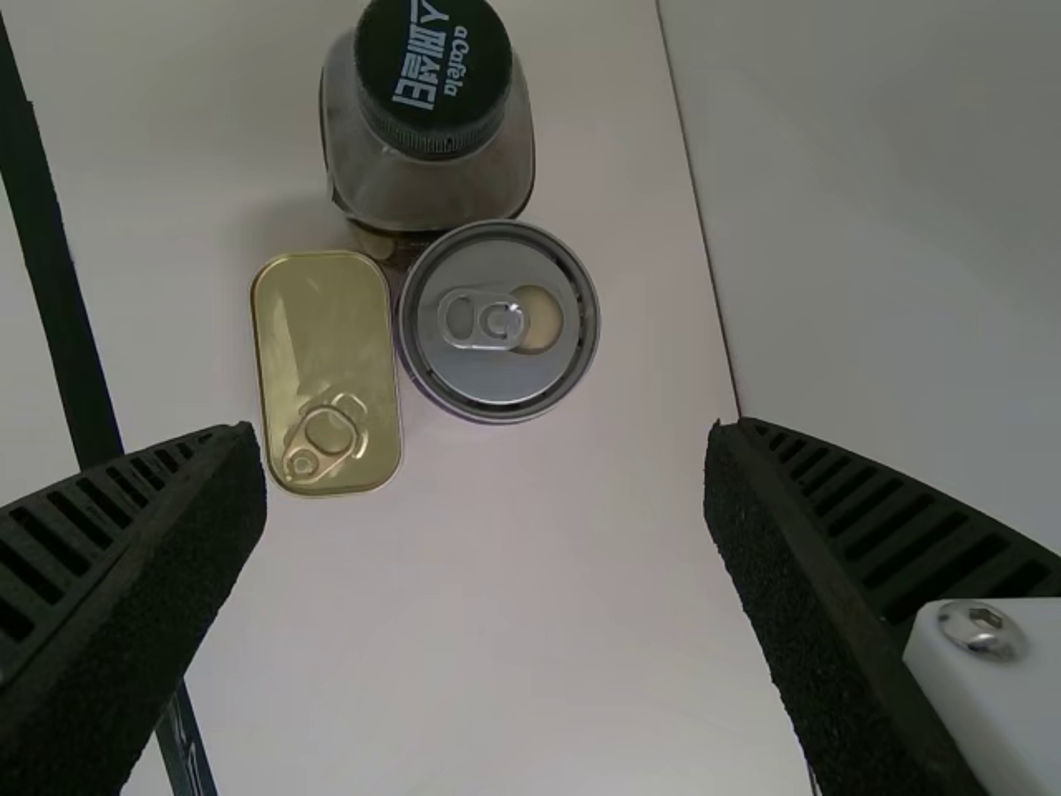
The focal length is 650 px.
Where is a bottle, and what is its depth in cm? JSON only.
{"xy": [425, 103], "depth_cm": 15.8}
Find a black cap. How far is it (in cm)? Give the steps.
Location: (433, 58)
Edge pixels: (358, 79), (511, 79)
Size in pixels = 511 − 358 = 153 px
True size ≈ 3.7 cm
Depth = focal length × true size ÷ size in pixels = 650 × 3.7 ÷ 153 = 15.7 cm
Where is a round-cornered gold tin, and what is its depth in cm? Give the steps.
Location: (322, 302)
Edge pixels: (315, 252), (338, 493)
Size in pixels = √((338 − 315)² + (493 − 252)²) = 242 px
True size ≈ 10.0 cm
Depth = focal length × true size ÷ size in pixels = 650 × 10.0 ÷ 242 = 26.9 cm
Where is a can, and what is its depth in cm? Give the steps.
Location: (499, 310)
Edge pixels: (499, 221), (499, 423)
Size in pixels = 423 − 221 = 202 px
True size ≈ 5.5 cm
Depth = focal length × true size ÷ size in pixels = 650 × 5.5 ÷ 202 = 17.7 cm
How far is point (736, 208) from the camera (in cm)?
31.5
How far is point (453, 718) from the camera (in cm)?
32.7
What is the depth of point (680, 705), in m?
0.349
